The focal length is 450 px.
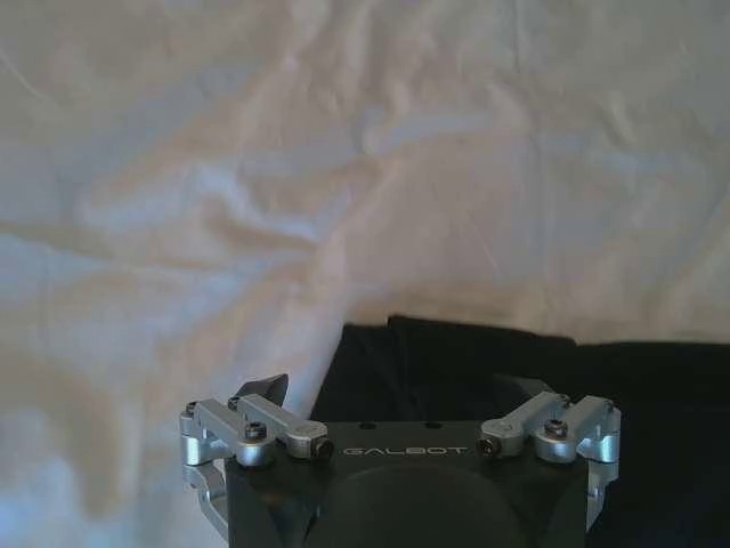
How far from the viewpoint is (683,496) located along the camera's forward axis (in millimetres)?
226

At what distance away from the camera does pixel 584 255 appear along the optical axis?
304mm

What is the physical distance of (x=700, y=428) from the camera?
0.245 m

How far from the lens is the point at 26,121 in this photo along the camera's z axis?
0.854 feet

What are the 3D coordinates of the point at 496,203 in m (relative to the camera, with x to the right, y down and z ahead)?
(0.089, -0.053, 0.310)

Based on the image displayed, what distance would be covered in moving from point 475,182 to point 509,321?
4.09 inches

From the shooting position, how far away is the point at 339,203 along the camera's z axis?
290mm

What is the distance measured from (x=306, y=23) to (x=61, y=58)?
0.624ft

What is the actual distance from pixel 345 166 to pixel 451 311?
0.121 metres

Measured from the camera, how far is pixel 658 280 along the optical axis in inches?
12.01

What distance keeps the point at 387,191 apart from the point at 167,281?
0.147 metres

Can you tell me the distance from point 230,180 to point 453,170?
0.151m

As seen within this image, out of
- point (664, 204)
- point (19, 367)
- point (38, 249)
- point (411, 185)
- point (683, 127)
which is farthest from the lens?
point (683, 127)

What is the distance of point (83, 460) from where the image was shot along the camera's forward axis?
193 mm

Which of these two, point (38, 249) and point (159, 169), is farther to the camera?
point (159, 169)

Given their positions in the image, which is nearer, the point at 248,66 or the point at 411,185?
the point at 411,185

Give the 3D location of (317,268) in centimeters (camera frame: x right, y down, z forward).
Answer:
(-2.9, -0.7, 26.6)

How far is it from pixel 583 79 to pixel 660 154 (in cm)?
9.8

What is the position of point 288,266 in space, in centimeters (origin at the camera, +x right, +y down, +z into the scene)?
(-4.6, -0.8, 26.3)

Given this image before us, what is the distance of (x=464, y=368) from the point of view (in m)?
0.238

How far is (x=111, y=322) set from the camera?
0.229 meters

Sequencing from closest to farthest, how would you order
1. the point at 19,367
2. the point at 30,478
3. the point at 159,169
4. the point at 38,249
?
the point at 30,478
the point at 19,367
the point at 38,249
the point at 159,169

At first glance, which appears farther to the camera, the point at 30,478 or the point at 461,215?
the point at 461,215
